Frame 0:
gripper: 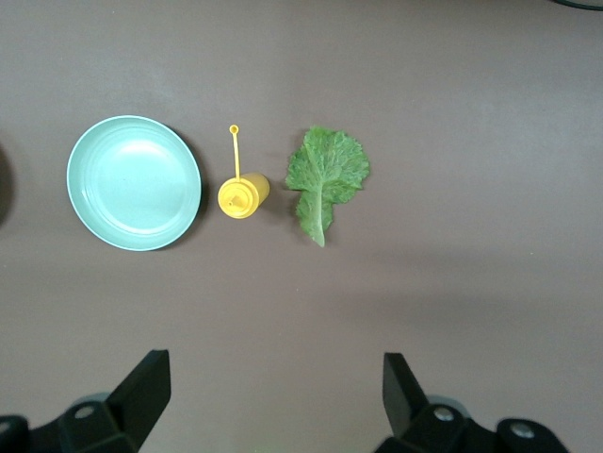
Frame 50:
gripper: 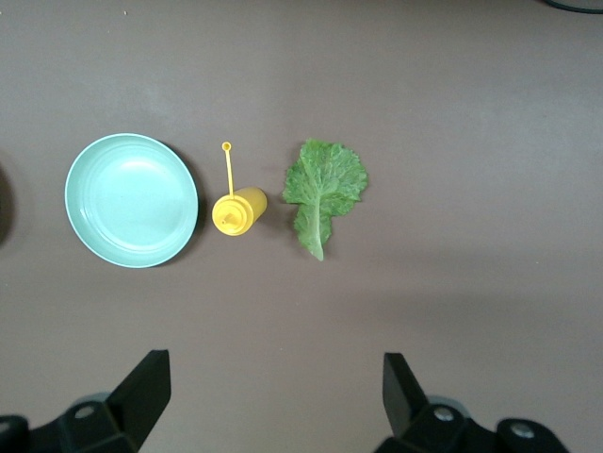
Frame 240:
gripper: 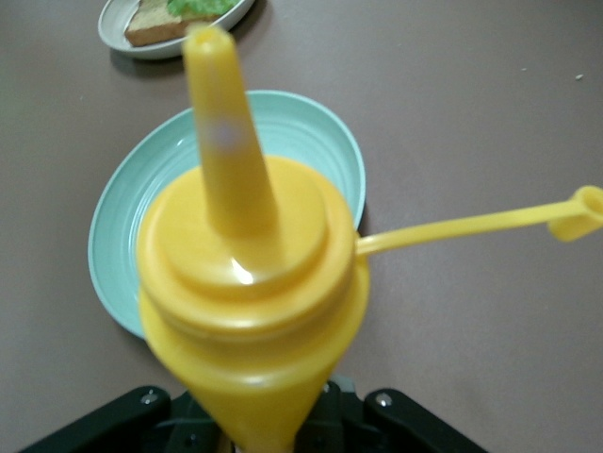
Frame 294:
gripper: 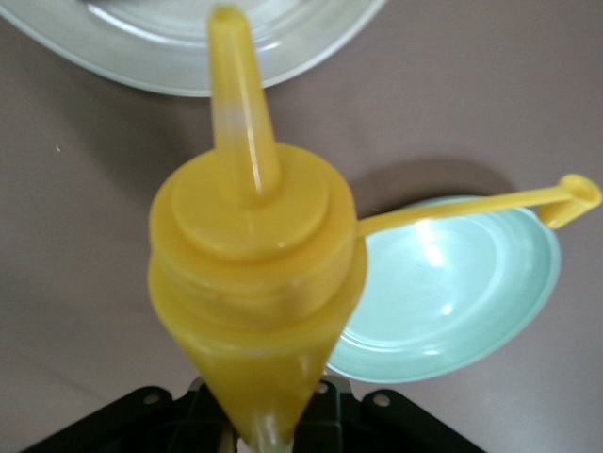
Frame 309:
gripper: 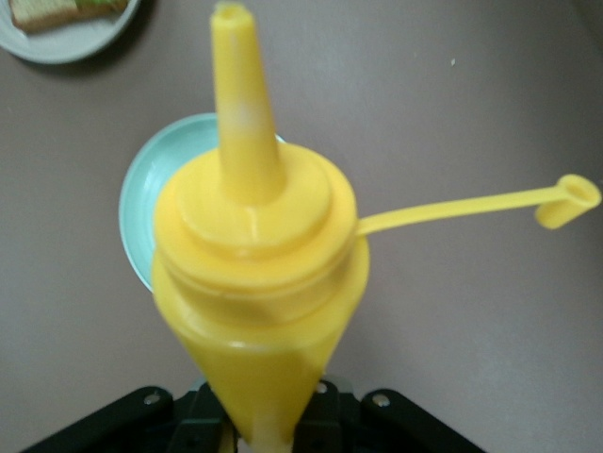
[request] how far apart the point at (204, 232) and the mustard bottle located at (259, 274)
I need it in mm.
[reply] About 14 mm.
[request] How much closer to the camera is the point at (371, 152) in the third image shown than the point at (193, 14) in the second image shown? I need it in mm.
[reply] 243 mm.
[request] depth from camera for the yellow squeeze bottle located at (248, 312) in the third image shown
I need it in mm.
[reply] About 68 mm.
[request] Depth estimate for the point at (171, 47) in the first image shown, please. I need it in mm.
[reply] About 522 mm.
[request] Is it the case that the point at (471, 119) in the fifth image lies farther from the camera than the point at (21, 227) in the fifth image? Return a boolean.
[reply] False
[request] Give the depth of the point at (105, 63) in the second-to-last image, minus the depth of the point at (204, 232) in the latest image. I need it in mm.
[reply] 83 mm.
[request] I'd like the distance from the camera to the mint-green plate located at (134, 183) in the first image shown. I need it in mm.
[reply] About 553 mm.
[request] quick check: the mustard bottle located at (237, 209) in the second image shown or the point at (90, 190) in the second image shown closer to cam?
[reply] The mustard bottle located at (237, 209) in the second image shown.
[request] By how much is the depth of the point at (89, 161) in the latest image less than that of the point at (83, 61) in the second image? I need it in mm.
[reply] 137 mm.
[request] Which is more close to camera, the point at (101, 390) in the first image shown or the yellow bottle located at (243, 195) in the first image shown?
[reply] The yellow bottle located at (243, 195) in the first image shown.
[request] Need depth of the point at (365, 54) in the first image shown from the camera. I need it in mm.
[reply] About 523 mm.
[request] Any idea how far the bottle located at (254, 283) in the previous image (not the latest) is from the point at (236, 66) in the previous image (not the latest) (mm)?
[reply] About 116 mm.
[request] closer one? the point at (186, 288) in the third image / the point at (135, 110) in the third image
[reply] The point at (186, 288) in the third image.
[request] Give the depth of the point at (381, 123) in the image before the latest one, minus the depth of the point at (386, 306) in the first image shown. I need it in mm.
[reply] -377 mm.
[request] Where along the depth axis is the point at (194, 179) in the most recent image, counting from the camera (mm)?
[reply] About 84 mm.
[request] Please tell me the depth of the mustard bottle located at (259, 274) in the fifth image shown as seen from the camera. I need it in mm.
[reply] About 76 mm.
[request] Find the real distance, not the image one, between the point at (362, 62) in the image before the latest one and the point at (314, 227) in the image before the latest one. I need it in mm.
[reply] About 155 mm.
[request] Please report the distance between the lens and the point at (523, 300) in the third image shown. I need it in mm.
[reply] About 196 mm.
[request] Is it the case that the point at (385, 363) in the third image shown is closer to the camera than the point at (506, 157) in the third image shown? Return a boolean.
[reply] True
